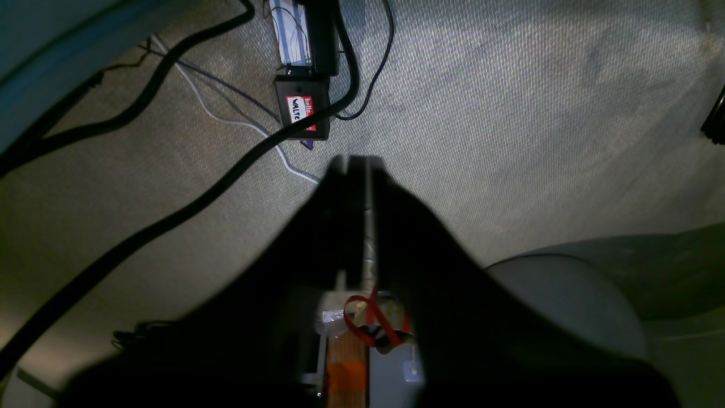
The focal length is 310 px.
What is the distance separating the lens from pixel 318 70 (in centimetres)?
57.8

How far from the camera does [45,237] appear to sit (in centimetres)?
101.5

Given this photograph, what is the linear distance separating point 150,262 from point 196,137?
0.63 m

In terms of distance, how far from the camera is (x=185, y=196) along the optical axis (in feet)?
2.93

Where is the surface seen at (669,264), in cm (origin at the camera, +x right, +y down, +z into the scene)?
(114.4, 22.5, 114.3)

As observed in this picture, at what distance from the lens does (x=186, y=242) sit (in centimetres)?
103.4

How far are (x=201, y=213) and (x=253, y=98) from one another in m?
0.44

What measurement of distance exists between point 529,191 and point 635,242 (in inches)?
20.15

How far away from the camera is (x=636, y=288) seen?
1.26m

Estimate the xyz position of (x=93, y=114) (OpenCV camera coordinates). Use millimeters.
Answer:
(-620, -206, 706)

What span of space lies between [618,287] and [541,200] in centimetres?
69.6

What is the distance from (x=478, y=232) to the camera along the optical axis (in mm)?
1015

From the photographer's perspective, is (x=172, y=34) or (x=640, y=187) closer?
(x=172, y=34)

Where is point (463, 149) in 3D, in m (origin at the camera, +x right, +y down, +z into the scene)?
(0.252, -0.140, 0.785)

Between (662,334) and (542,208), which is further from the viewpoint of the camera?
(662,334)

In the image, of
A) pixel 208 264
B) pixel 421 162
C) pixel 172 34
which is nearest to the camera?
pixel 172 34

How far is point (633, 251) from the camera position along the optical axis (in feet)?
3.58

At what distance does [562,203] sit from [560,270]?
0.31 m

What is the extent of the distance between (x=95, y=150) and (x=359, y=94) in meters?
0.69

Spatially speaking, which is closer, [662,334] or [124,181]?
[124,181]

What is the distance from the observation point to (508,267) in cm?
113.7

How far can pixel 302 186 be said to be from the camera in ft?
2.85

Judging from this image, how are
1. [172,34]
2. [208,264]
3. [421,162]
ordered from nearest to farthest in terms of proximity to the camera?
1. [172,34]
2. [421,162]
3. [208,264]
